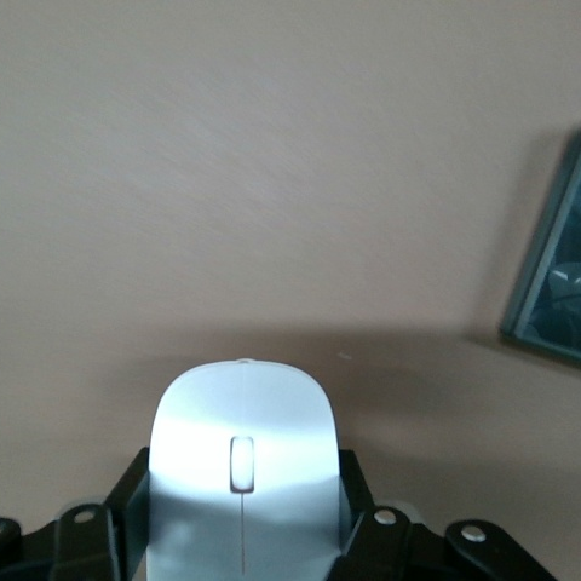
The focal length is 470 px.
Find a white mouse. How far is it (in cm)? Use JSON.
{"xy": [243, 460], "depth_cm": 13.7}
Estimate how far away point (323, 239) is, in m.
0.180
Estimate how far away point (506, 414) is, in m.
0.183
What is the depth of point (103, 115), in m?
0.179
